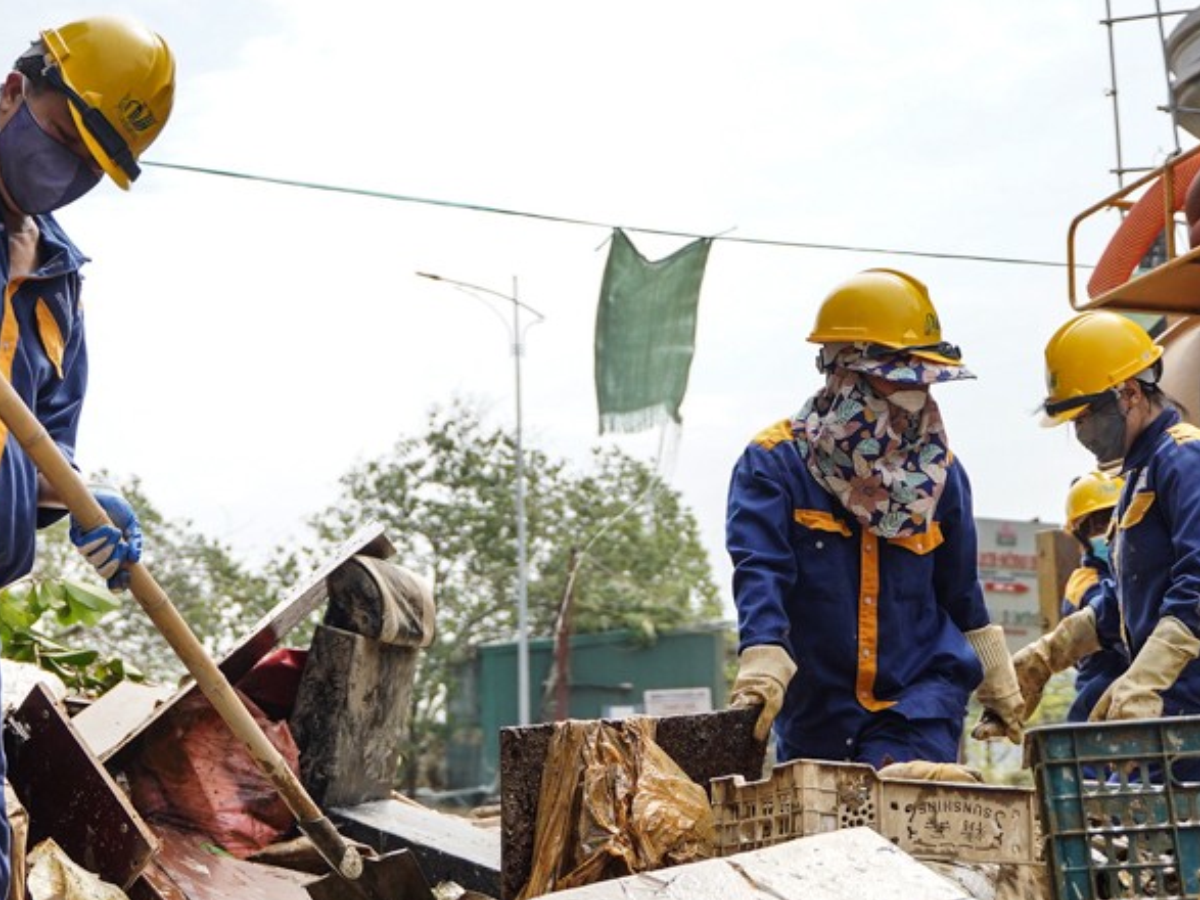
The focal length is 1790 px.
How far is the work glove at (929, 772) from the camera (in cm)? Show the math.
Edge pixels: (877, 771), (982, 777)
Real span ≈ 23.1 cm
Apparent span = √((982 - 877)² + (777 - 771)²) = 105 px
Distance = focal length · real span / apparent span = 1790 · 23.1 / 105 = 393.8 cm
